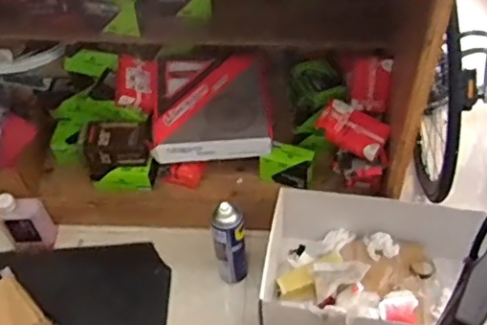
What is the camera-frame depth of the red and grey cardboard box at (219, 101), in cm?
124.5
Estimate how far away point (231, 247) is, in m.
1.139
